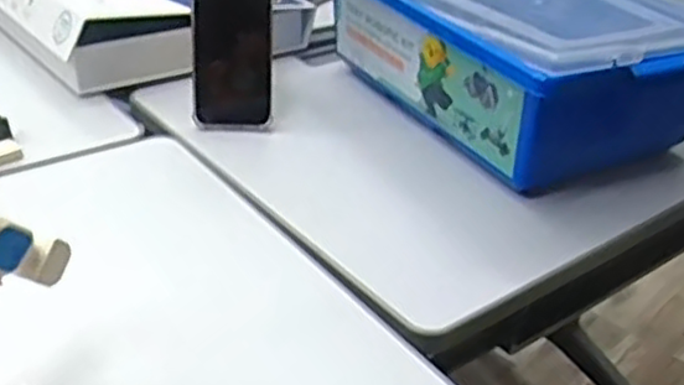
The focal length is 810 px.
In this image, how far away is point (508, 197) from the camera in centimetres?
74.8

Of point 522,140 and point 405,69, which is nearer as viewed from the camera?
point 522,140

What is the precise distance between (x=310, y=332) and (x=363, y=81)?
0.389 metres

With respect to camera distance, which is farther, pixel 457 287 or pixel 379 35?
pixel 379 35

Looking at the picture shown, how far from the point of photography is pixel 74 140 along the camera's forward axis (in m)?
0.790

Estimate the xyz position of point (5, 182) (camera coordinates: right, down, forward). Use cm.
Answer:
(-30.0, -0.8, 73.6)

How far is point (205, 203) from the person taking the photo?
2.432 ft

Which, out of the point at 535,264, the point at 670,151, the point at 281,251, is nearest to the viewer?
the point at 281,251

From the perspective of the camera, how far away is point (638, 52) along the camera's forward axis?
27.14 inches

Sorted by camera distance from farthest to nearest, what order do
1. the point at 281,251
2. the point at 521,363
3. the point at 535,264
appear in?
1. the point at 521,363
2. the point at 535,264
3. the point at 281,251

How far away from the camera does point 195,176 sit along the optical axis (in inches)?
30.08

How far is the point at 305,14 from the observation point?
101.6cm

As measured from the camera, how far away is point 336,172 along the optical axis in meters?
0.811

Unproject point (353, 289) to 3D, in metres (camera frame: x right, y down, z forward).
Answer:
(0.009, 0.076, 0.629)

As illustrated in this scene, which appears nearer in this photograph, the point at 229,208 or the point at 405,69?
the point at 229,208

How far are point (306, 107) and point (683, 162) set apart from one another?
41.6 centimetres

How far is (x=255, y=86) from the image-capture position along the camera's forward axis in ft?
2.735

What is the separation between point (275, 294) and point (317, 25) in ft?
1.504

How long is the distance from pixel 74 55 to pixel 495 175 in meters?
0.448

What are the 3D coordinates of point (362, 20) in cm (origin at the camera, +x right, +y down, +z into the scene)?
(2.3, -18.9, 89.2)

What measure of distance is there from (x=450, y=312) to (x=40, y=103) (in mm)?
470

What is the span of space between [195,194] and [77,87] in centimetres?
21.7

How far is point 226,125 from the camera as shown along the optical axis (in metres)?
0.832
